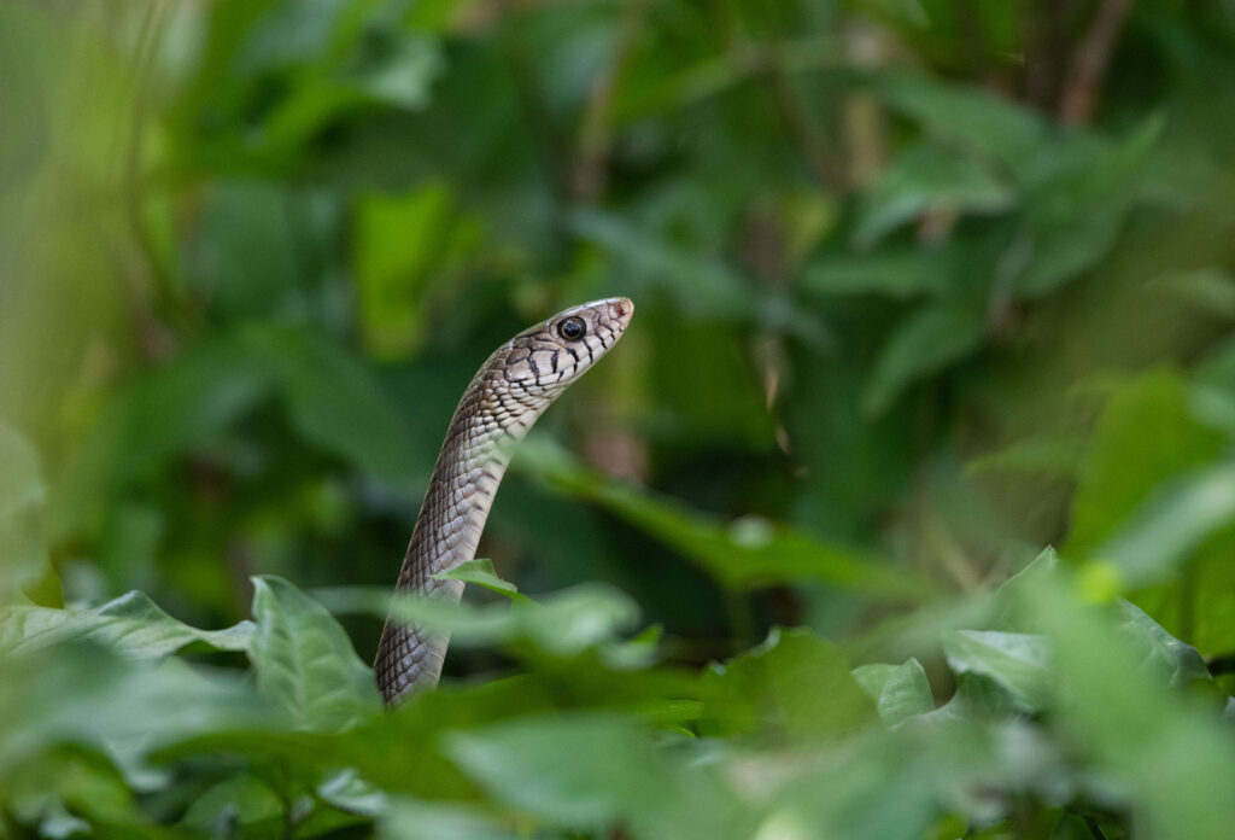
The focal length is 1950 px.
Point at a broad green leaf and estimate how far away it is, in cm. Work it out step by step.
Location: (721, 542)
Endpoints: (514, 465), (925, 594)
Size in pixels = √((925 - 514)² + (594 - 465)²) = 431 px
Real size ≈ 10.5 cm
Depth = focal length · real size / size in pixels = 1950 · 10.5 / 431 = 47.5 cm
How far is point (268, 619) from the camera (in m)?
0.37
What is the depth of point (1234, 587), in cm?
39.5
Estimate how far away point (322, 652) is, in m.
0.37
